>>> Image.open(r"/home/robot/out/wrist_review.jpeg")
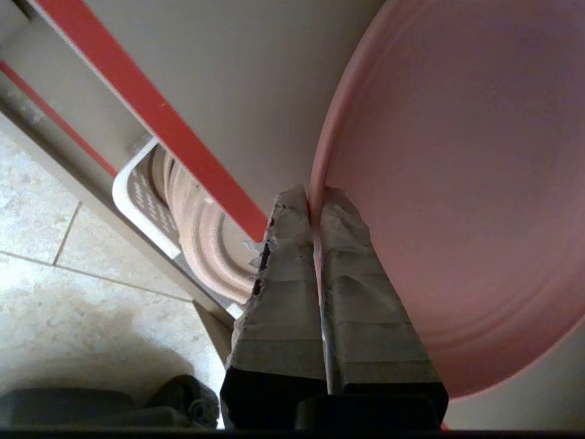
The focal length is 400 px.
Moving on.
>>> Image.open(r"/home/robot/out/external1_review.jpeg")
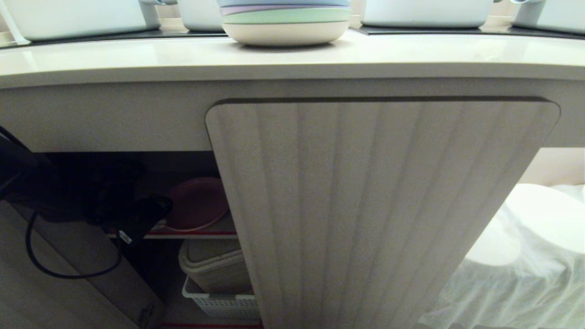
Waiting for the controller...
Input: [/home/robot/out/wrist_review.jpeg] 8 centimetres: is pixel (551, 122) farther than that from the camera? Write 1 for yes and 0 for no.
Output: 1
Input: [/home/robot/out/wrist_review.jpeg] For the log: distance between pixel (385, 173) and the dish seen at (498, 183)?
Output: 7.0 centimetres
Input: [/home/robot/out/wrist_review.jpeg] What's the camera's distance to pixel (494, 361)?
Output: 19.4 centimetres
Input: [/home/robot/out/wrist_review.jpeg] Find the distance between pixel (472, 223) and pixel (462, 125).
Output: 5.1 centimetres
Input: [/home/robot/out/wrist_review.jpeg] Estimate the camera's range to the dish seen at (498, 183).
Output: 20.3 centimetres
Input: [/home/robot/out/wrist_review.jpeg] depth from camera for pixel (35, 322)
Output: 56.1 centimetres
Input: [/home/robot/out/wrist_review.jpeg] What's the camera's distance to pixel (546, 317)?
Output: 20.6 centimetres
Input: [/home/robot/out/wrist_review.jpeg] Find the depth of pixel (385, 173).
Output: 17.5 centimetres
